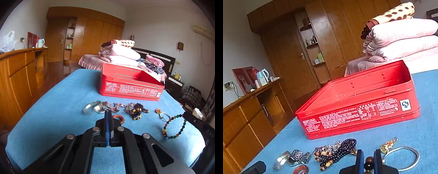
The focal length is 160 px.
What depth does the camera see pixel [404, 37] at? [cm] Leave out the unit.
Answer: 116.5
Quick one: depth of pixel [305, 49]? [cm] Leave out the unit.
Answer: 389.2
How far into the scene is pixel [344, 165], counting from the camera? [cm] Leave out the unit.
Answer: 21.1
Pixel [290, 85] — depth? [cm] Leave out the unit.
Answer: 408.2
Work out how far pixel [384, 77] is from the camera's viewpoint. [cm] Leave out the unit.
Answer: 46.2
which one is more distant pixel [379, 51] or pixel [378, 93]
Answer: pixel [379, 51]
